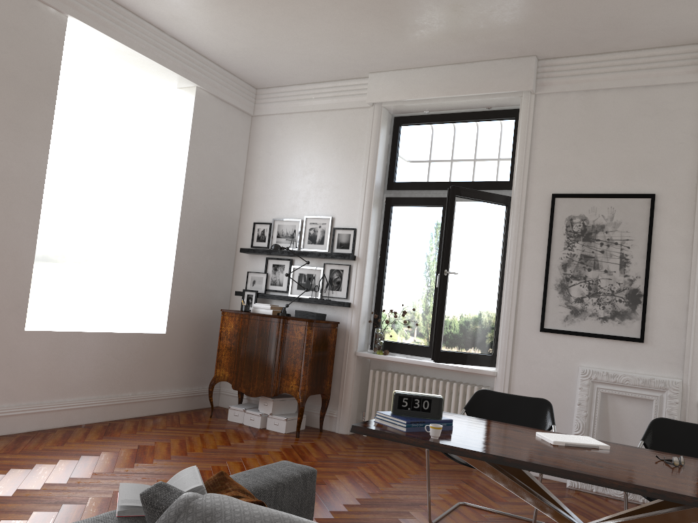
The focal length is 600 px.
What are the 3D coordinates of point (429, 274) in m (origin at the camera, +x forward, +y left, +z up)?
(6.60, -0.87, 0.00)

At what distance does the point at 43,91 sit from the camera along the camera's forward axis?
204 inches

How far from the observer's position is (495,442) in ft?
10.1

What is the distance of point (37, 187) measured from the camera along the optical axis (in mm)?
5182

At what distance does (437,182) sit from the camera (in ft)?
21.8

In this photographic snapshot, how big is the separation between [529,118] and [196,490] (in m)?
5.13

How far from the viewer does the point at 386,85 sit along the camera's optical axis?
21.7ft

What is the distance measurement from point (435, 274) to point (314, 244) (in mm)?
1433

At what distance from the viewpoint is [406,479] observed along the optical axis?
16.4 ft

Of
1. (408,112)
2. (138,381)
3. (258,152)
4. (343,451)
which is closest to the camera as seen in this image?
(343,451)

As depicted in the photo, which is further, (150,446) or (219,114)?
(219,114)

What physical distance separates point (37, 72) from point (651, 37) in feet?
17.4

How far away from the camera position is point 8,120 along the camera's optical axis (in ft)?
16.2

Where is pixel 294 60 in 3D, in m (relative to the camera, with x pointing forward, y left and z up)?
(6.61, 0.60, 2.35)

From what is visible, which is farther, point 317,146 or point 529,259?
point 317,146

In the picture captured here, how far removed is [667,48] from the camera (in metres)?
5.40

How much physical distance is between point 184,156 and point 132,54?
3.86ft

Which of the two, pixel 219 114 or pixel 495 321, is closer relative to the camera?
pixel 495 321

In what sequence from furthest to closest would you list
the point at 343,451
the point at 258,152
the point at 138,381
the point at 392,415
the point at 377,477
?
the point at 258,152 > the point at 138,381 > the point at 343,451 > the point at 377,477 > the point at 392,415

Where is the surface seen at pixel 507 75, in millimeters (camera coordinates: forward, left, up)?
(5973, -1566, 1966)

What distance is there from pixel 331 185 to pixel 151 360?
2776mm

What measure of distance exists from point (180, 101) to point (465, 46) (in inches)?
126

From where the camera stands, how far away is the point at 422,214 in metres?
6.71
